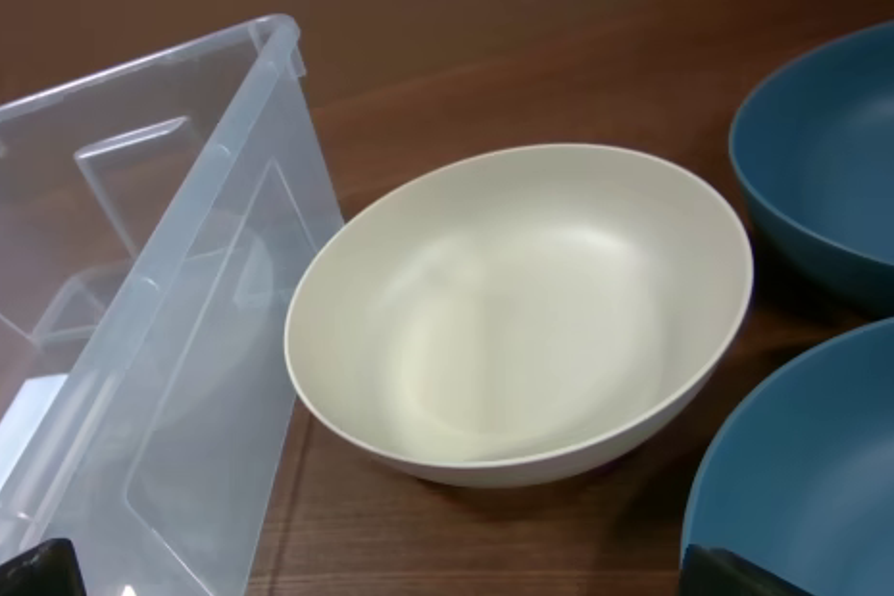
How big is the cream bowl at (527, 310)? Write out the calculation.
True size ≈ 18.6 cm
Edge pixels: (290, 380), (750, 254)
Apparent size = √((750 - 290)² + (380 - 254)²) = 477 px
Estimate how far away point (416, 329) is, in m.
0.326
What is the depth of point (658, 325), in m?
0.284
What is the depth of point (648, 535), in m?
0.224
